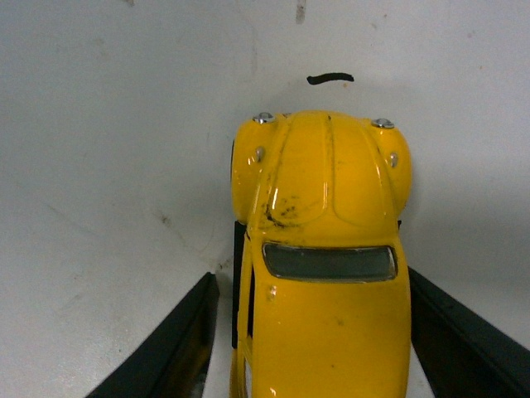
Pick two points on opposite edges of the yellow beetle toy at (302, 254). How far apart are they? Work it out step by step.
True size ≈ 3.9 cm
Edges: (241, 254), (403, 255)
Size in pixels = √((403 − 241)² + (255 − 254)²) = 162 px
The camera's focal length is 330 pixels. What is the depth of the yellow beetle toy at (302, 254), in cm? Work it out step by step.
Depth = focal length × true size ÷ size in pixels = 330 × 3.9 ÷ 162 = 7.9 cm
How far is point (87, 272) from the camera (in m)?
0.10
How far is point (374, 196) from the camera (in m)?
0.08
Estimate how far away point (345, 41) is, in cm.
10.8
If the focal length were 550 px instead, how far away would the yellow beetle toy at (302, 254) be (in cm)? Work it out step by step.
Depth = focal length × true size ÷ size in pixels = 550 × 3.9 ÷ 162 = 13.2 cm
